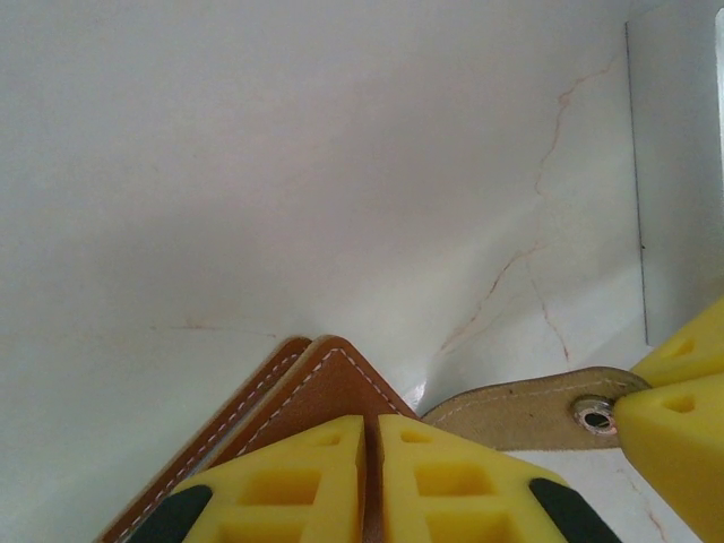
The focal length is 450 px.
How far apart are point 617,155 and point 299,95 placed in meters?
0.103

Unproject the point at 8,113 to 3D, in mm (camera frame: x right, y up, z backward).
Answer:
(-66, 29, -83)

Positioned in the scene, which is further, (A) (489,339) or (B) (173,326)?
(A) (489,339)

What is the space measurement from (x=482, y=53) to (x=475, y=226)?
4.7cm

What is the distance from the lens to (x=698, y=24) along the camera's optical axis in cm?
12.6

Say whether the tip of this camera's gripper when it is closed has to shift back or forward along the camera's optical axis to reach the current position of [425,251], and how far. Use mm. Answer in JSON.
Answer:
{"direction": "forward", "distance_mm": 22}

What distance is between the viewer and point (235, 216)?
9.8cm

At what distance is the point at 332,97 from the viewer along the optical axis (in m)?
0.105

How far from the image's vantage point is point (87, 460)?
0.089 m

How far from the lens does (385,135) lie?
11.1 centimetres

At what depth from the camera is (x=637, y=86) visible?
0.457 feet

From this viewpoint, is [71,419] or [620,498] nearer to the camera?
[71,419]

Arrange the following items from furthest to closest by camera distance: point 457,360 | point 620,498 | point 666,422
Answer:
1. point 620,498
2. point 457,360
3. point 666,422

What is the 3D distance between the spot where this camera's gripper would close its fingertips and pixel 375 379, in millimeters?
12

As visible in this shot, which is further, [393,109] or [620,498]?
[620,498]

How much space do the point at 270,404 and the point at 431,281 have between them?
0.171ft

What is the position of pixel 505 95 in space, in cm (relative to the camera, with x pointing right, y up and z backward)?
(4.0, 4.9, -12.3)

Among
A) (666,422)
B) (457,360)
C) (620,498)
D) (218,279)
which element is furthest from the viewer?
(620,498)

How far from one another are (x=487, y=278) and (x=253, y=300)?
64 mm

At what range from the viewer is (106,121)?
0.290 ft

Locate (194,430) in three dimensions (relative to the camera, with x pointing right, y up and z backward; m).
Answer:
(-0.037, -0.035, -0.097)

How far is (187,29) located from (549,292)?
0.379 ft

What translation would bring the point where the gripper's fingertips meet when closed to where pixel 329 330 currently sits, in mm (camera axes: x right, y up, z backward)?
(-9, 20, -14)

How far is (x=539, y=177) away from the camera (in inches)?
5.07

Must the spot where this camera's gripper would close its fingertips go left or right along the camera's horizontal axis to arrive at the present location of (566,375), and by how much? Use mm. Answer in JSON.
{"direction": "right", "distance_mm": 42}

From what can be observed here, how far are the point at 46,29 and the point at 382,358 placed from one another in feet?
0.323

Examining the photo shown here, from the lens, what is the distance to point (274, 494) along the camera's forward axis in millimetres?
71
